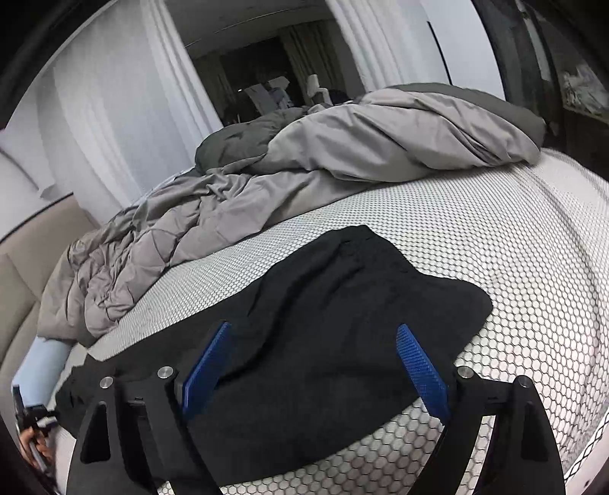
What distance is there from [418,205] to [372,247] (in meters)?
0.18

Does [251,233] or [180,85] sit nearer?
[251,233]

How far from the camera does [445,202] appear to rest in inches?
13.60

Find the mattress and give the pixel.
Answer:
(533, 266)

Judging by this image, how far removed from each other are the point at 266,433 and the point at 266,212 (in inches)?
18.93

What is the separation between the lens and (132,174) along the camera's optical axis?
4.565 feet

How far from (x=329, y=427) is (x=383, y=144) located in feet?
1.57

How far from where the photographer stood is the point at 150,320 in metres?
0.44

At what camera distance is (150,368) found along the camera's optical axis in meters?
0.27

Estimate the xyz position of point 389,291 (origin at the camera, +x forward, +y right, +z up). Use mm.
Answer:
(221, 79, -32)

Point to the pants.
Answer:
(342, 289)

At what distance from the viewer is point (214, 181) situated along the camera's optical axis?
64.1 centimetres

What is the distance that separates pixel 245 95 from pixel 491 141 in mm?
3826

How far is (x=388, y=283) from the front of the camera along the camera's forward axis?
0.23 m

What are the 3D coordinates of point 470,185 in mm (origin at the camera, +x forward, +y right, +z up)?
(352, 309, 142)

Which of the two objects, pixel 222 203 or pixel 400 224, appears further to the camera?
pixel 222 203

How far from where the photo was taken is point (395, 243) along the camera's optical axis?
0.33 m

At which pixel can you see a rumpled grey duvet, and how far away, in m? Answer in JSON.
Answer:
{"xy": [304, 171], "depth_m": 0.556}

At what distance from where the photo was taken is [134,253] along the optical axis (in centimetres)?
60.7

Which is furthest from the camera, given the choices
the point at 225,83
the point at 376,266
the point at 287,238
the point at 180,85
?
the point at 225,83
